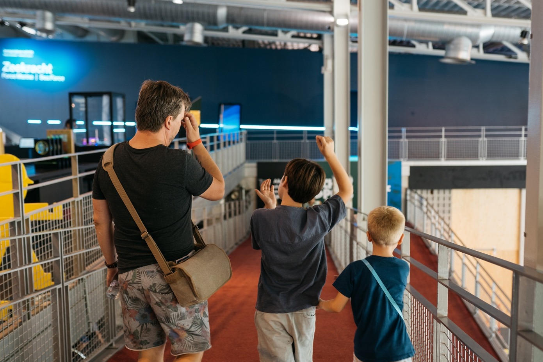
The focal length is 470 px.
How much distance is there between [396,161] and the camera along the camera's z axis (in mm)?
14015

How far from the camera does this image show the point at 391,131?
16.8 meters

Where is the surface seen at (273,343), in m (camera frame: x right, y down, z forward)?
(0.01, 0.68, 1.97)

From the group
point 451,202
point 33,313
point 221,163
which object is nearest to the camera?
point 33,313

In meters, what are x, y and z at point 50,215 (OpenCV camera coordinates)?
(-1.84, 0.29, 3.91)

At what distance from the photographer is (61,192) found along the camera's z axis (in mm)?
7179

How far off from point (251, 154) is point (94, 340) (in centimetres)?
1220

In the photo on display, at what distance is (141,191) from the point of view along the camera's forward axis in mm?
1720

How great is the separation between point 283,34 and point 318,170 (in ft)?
48.9

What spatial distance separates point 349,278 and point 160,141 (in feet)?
2.92

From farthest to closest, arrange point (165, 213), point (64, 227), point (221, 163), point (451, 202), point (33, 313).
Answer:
point (451, 202) > point (221, 163) > point (64, 227) > point (33, 313) > point (165, 213)

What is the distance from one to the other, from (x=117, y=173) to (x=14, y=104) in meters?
16.6

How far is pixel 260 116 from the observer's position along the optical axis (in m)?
16.7

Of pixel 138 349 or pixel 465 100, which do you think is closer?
pixel 138 349

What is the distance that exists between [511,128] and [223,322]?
1560 cm

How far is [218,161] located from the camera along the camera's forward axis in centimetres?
984

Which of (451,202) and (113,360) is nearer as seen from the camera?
(113,360)

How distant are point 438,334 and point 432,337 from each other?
0.09 m

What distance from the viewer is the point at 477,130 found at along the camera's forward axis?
16.9 metres

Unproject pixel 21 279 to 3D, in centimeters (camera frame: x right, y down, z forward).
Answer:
(-179, 70, 338)

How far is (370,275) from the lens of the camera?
1.80 metres

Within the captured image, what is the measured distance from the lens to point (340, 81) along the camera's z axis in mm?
8078

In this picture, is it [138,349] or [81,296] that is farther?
[81,296]
